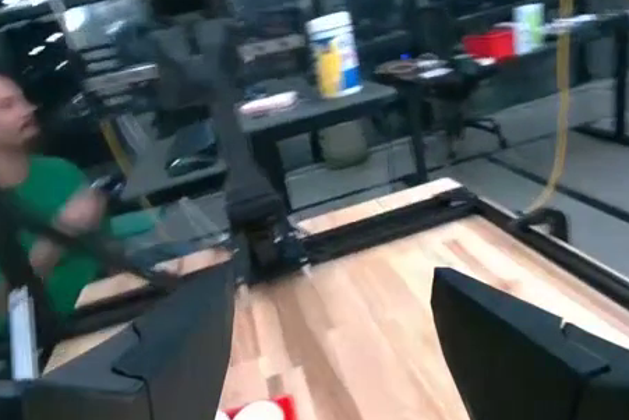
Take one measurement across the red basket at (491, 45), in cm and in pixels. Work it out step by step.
True span: about 25.2 cm
Edges: (463, 44), (513, 44)
Apparent span = 513 - 463 = 50 px
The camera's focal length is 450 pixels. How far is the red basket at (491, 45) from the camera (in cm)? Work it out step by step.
Depth = focal length * true span / apparent span = 450 * 25.2 / 50 = 226.8 cm
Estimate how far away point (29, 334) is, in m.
0.65
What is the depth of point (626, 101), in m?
3.09
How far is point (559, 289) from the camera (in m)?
0.55
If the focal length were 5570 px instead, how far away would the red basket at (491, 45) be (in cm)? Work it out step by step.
Depth = focal length * true span / apparent span = 5570 * 25.2 / 50 = 2807.3 cm
